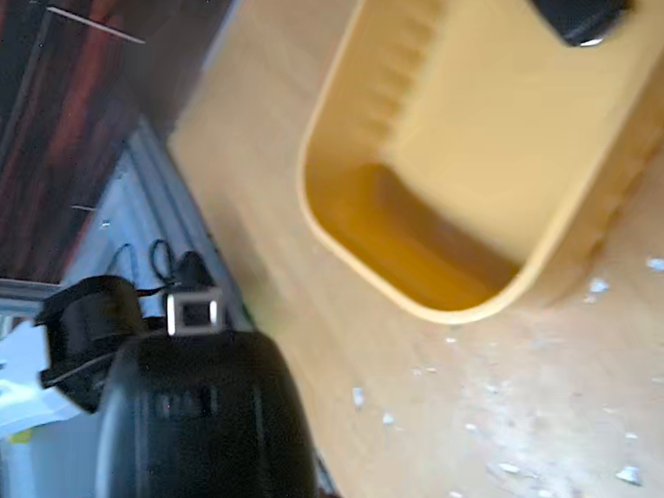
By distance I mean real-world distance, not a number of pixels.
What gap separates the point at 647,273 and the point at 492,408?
97 millimetres

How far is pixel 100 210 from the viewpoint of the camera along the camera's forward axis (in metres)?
0.718

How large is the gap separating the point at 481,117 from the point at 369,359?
157 mm

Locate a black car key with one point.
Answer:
(203, 448)

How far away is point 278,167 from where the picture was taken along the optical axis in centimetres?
49.0

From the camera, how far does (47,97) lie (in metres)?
0.594

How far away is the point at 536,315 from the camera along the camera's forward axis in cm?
33.5

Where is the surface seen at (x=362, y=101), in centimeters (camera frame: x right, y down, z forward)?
(1.6, -8.9, 38.0)

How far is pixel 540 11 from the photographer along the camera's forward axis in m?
0.332

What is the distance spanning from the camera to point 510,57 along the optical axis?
1.182ft

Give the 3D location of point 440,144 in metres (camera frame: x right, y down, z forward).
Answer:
(0.062, -0.062, 0.385)

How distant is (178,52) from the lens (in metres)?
0.647

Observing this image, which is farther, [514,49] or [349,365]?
[349,365]

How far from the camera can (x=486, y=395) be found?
34.8 centimetres

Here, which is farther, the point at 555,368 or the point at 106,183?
the point at 106,183

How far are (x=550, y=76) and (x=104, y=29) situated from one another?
449 millimetres

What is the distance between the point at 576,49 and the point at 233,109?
301mm

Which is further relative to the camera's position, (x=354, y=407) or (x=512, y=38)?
(x=354, y=407)
